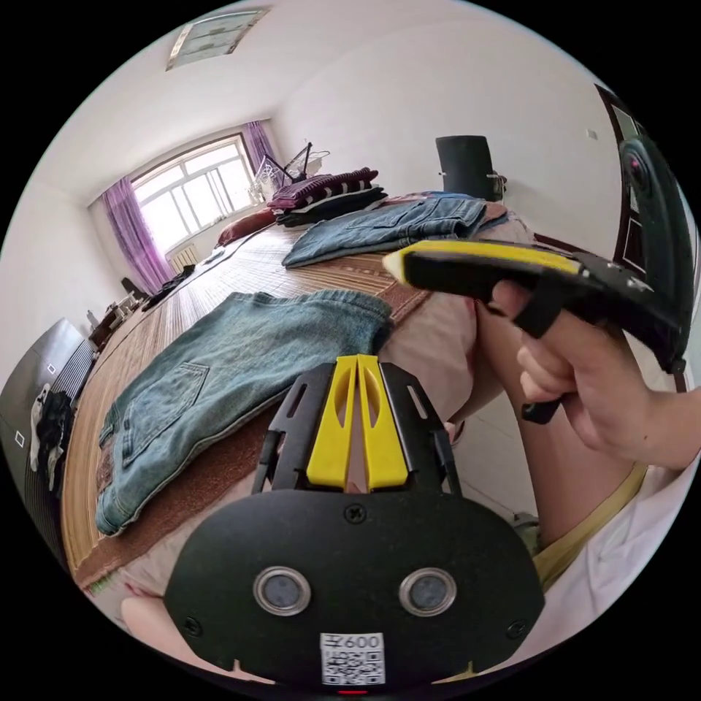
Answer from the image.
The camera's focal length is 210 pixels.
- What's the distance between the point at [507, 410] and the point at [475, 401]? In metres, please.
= 0.616
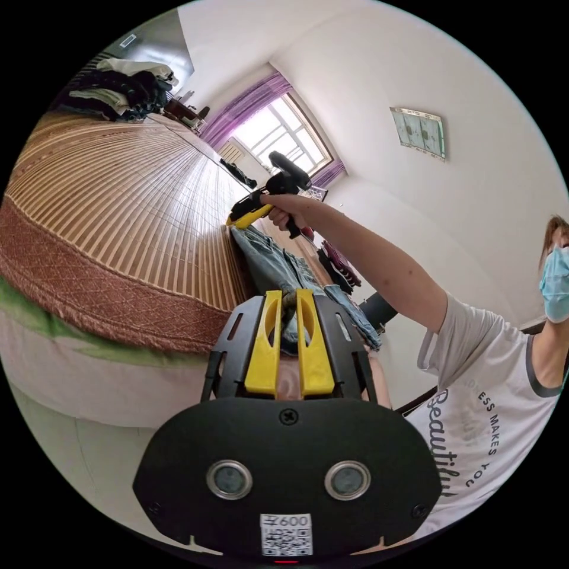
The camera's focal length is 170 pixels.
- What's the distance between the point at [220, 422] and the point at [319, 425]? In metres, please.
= 0.033
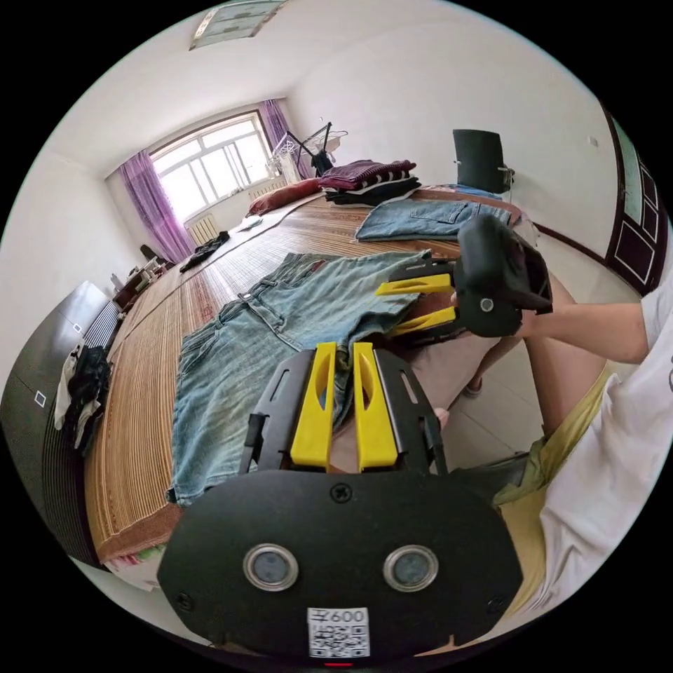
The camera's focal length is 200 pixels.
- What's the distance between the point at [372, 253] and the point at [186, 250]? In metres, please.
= 4.650
